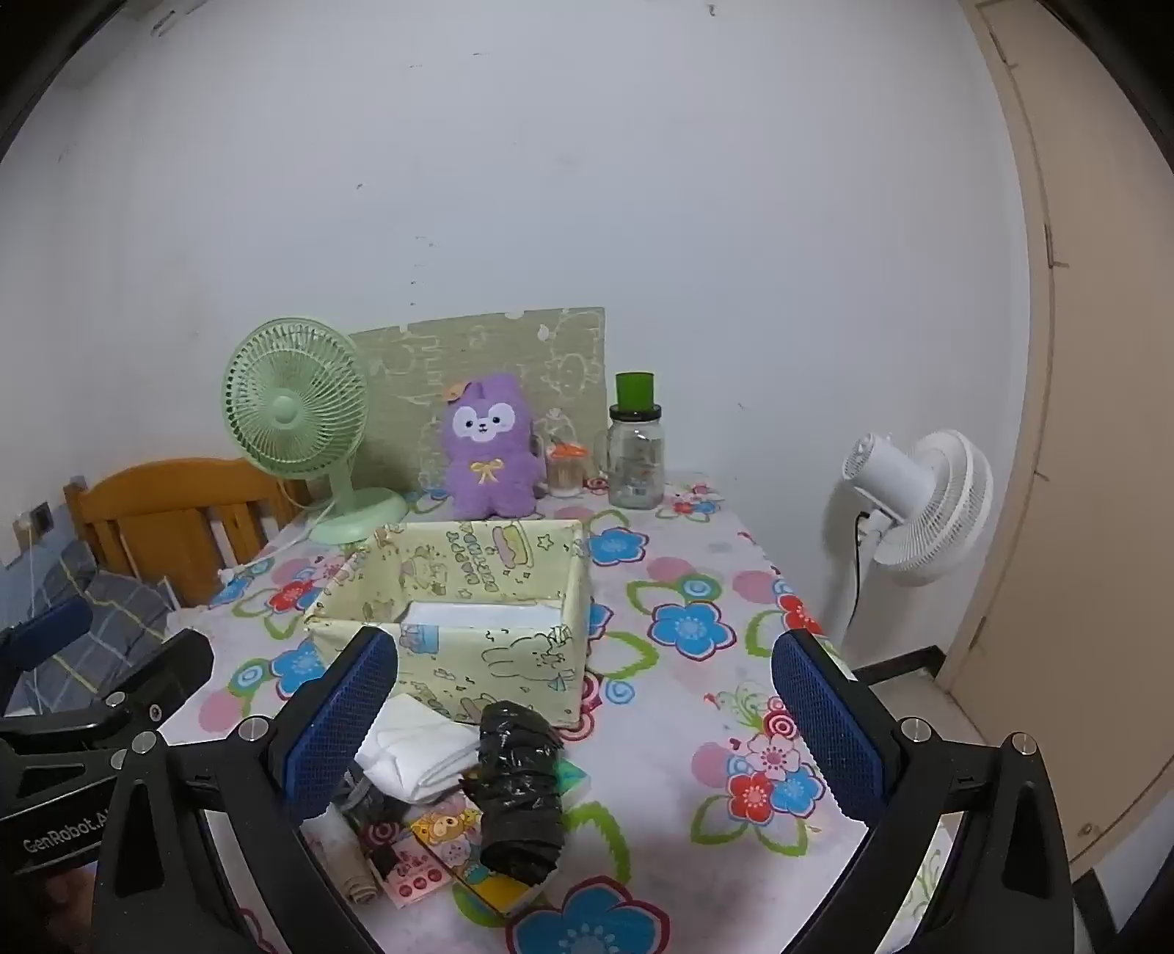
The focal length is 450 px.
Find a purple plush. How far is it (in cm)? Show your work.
Position in the image: (488, 448)
Opposite edges: (445, 450), (531, 444)
Size in the image = √((531 − 445)² + (450 − 444)²) = 86 px
Physical size ≈ 12.5 cm
Distance from the camera = focal length × physical size / size in the image = 450 × 12.5 / 86 = 65.4 cm
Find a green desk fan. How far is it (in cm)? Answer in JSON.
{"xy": [297, 411], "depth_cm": 45.9}
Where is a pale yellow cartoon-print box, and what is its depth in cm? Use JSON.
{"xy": [506, 660], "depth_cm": 26.3}
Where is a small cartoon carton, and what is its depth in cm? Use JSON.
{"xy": [455, 836], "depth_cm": 18.8}
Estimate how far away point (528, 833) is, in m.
0.176
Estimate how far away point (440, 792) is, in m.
0.207
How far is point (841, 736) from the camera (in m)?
0.068
